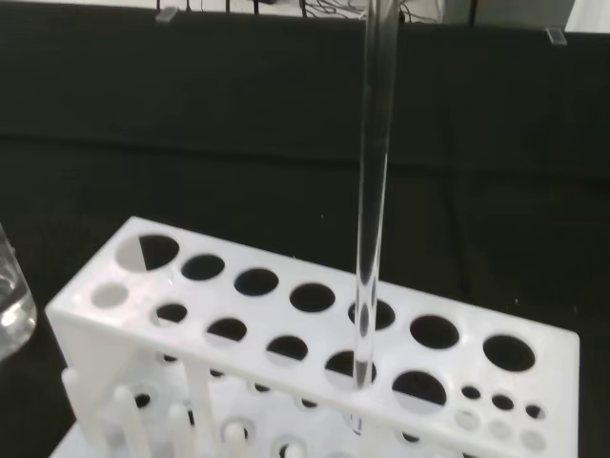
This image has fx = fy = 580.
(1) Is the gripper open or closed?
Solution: It can't be told, as no gripper is clearly visible.
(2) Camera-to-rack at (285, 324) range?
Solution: 257 millimetres.
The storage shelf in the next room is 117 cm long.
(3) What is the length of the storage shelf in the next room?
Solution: 117 cm
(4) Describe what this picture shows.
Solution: A clear glass tube is held upright over a white plastic rack with round holes, with a black surface behind it and part of a clear glass container at the left edge.
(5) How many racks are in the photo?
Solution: One
